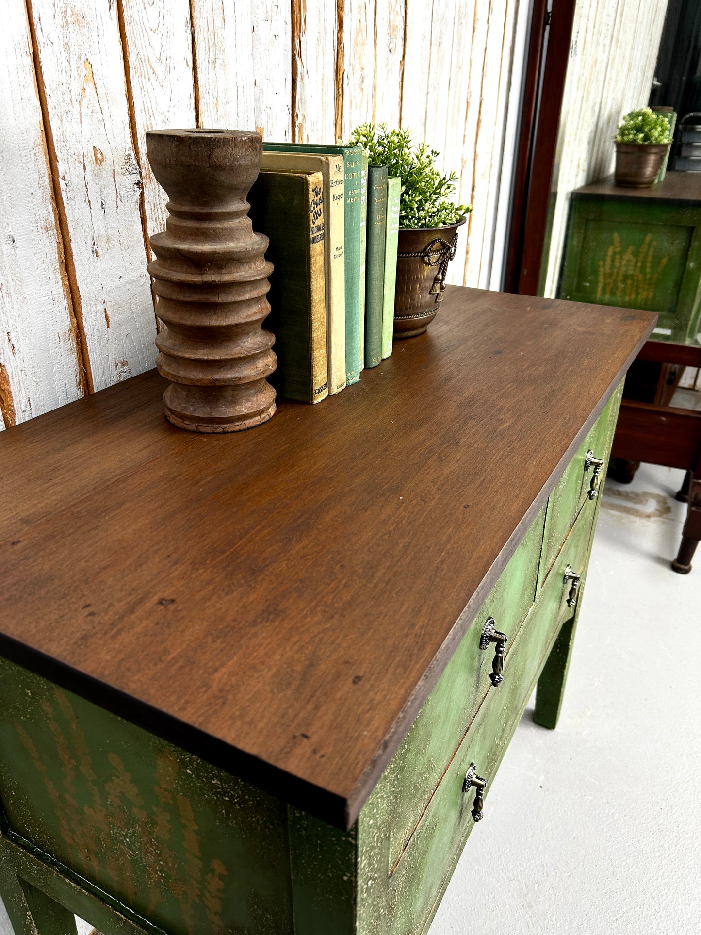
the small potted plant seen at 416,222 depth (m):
1.02
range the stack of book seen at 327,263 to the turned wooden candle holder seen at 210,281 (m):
0.12
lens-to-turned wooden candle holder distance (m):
0.78
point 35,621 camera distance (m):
0.63
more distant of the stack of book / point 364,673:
stack of book
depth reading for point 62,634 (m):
0.62
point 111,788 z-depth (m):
0.72
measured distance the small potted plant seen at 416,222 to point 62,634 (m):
0.58
